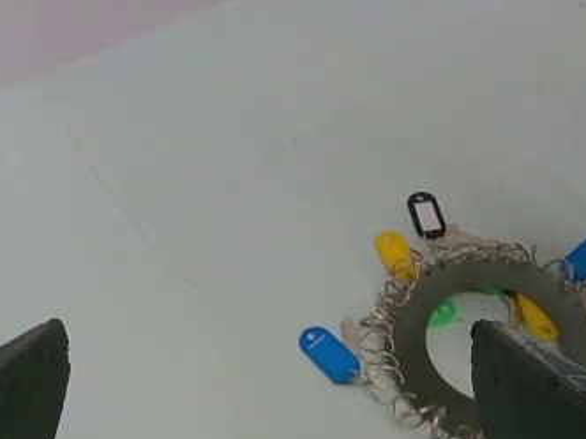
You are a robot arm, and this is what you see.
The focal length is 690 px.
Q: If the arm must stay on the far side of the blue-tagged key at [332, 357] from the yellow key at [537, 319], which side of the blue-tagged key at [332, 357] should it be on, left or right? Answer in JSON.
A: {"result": "left"}
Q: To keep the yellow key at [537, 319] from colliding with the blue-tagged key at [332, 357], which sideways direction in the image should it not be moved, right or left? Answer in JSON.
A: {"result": "left"}
